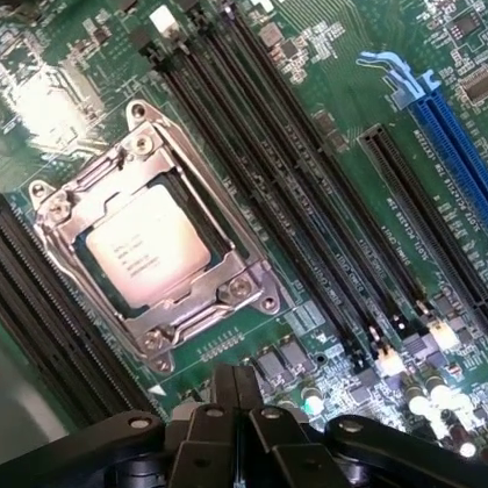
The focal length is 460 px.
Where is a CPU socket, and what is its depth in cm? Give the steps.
Position in the image: (144, 229)
Endpoints: (86, 295), (225, 191)
Apparent size = √((225 - 86)² + (295 - 191)²) = 174 px
Physical size ≈ 7.7 cm
Depth = focal length × physical size / apparent size = 460 × 7.7 / 174 = 20.4 cm
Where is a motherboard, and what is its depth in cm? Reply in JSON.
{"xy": [292, 174], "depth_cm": 17.6}
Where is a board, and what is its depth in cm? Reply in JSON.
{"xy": [2, 130], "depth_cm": 19.7}
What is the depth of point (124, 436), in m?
0.097
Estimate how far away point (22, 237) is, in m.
0.202
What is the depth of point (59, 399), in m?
0.216
